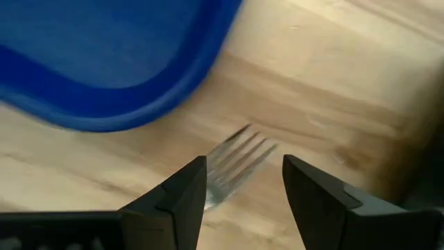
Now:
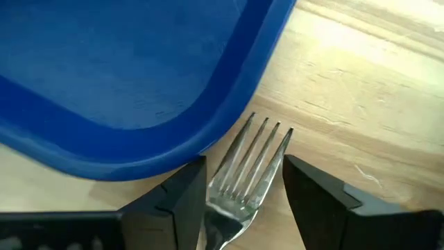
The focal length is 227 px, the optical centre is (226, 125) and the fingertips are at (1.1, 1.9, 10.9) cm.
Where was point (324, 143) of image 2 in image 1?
[280, 93]
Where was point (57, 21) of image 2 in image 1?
out of view
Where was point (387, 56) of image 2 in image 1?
[342, 14]
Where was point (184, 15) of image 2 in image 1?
out of view
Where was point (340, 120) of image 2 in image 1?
[296, 73]
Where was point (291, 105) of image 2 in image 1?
[254, 59]
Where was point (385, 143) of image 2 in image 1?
[333, 94]
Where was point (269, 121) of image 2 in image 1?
[235, 75]
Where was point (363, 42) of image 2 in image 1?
[322, 0]
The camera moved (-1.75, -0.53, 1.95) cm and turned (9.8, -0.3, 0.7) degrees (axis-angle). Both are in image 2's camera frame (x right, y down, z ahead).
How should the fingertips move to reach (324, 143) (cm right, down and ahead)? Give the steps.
In image 1: (280, 93)
Lens distortion: small
Corrected for the turn = (280, 93) rotated by (-9.8, 0.3, -0.7) degrees = (281, 131)
Disparity in x = 281 - 324 = -43 px
Pixels from centre = 281 - 226 = 55 px
Depth = (focal length * move right - pixels from centre * move ahead) / disparity = (227 * (-1.75) - 55 * 1.95) / (-43) = (-397.25 - 107.25) / (-43) = -504.5 / (-43) = 11.7 cm
Right of the camera = (x - centre x) * depth / focal length = (324 - 226) * 11.7 / 227 = 5.1 cm
Down from the camera = (y - centre y) * depth / focal length = (143 - 125) * 11.7 / 227 = 0.9 cm
From the fingertips = (right, down, depth) - fingertips = (5.1, 0.9, 11.7) - (1.1, 1.9, 10.9) = (4.0, -1.0, 0.8) cm
If I closed now, would that point be between the fingertips? maybe
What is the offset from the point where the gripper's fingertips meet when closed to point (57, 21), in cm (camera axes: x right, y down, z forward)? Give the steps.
In image 1: out of view, so can't triangulate
Depth by eye: about 11.8 cm
Right of the camera = (x - centre x) * depth / focal length = (57 - 226) * 11.8 / 227 = -8.8 cm
Down from the camera = (y - centre y) * depth / focal length = (21 - 125) * 11.8 / 227 = -5.4 cm
From the fingertips = (right, down, depth) - fingertips = (-8.8, -5.4, 11.8) - (1.1, 1.9, 10.9) = (-9.9, -7.3, 0.9) cm
If I closed now, would that point be between the fingertips? no
